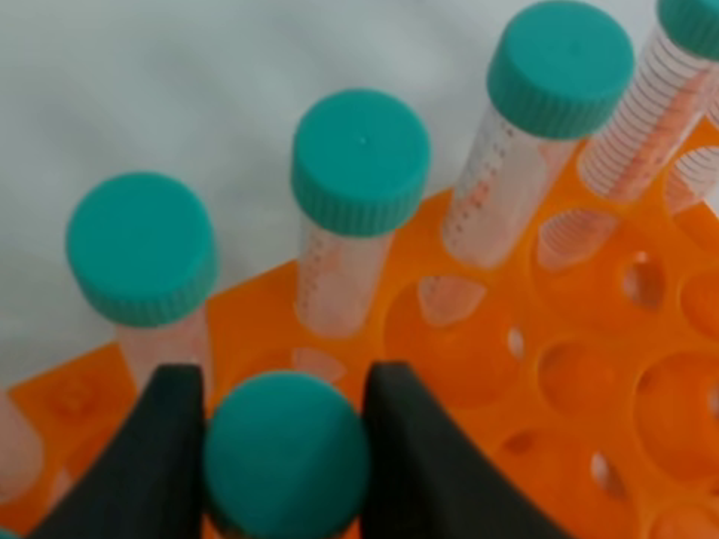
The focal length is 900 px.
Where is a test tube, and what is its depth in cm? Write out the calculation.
Pixel: (285, 455)
Edges: (204, 466), (369, 466)
Apparent size = 369 − 204 = 165 px
Actual size ≈ 1.9 cm
Depth = focal length × actual size ÷ apparent size = 900 × 1.9 ÷ 165 = 10.4 cm
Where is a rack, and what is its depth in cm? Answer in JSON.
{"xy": [609, 400], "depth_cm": 18.7}
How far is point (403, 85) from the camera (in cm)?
29.8
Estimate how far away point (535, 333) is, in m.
0.193
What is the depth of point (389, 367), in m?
0.120
